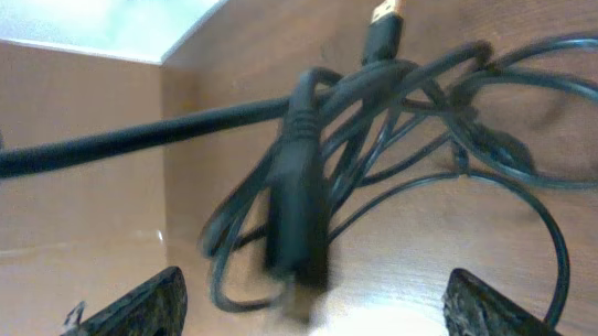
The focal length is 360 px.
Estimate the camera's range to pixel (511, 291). 23.7 centimetres
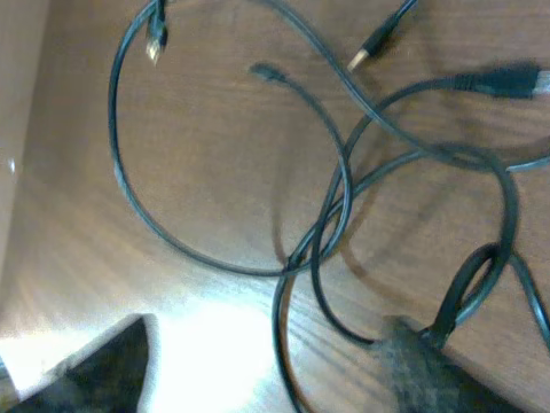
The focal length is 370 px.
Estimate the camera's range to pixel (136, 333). 8.3 centimetres
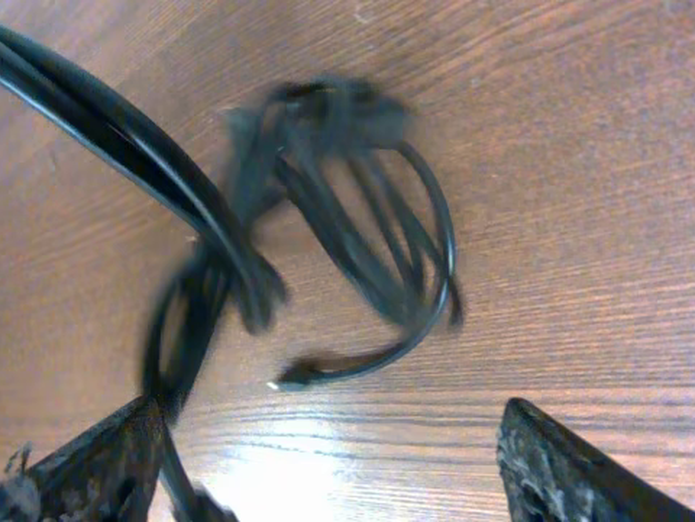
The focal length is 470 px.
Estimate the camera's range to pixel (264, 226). 27.4 centimetres
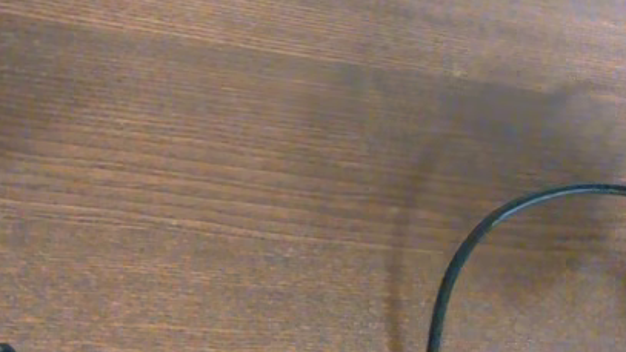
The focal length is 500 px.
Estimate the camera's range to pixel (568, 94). 32.6 centimetres
